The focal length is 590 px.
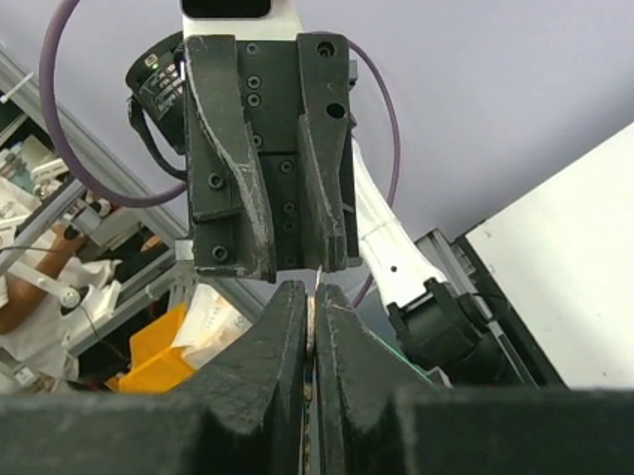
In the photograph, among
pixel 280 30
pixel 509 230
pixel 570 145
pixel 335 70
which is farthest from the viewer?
pixel 570 145

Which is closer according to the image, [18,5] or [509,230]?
[18,5]

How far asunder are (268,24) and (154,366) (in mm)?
856

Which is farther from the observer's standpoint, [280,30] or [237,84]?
[280,30]

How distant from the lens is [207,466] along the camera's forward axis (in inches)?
1.69

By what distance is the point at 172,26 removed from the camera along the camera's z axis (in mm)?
725

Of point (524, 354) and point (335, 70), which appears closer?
point (335, 70)

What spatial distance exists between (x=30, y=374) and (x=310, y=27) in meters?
2.55

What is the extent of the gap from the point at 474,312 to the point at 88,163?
1.722 ft

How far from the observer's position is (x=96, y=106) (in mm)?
771

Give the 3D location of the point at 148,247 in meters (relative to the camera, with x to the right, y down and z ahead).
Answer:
(-0.466, 0.026, 1.638)

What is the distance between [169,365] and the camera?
102.2 centimetres

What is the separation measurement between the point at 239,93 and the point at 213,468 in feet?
0.73

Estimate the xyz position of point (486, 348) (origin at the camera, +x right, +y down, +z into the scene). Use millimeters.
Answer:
(175, 115, 608)

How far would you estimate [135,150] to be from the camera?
2.639 feet

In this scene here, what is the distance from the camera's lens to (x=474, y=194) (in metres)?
0.89

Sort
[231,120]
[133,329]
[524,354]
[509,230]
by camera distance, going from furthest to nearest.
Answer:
[133,329], [509,230], [524,354], [231,120]

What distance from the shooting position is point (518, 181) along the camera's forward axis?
0.88 meters

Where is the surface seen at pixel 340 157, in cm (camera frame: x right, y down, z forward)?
(0.9, -3.0, 22.3)

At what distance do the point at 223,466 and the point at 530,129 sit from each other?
87.3 cm

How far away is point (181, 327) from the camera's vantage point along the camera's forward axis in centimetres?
103.5

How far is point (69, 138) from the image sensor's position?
2.496ft

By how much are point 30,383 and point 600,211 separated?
269.8 centimetres
